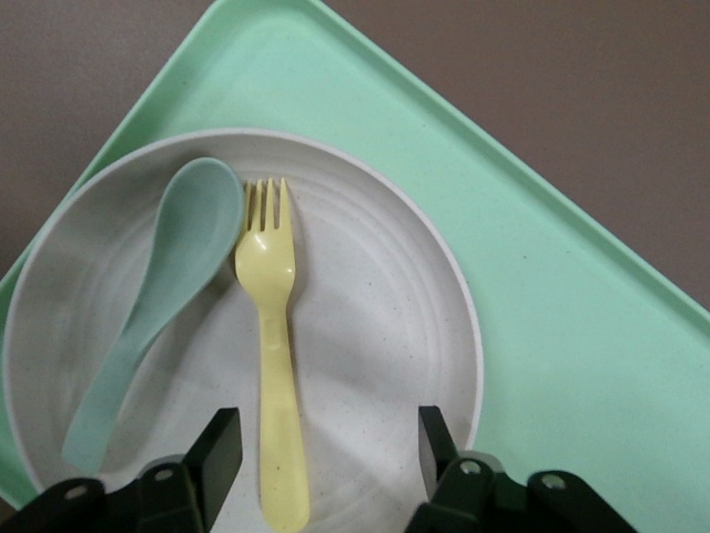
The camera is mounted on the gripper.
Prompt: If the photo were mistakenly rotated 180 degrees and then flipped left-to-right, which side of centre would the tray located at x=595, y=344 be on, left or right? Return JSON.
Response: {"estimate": "right"}

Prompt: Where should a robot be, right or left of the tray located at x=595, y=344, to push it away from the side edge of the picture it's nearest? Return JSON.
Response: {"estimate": "right"}

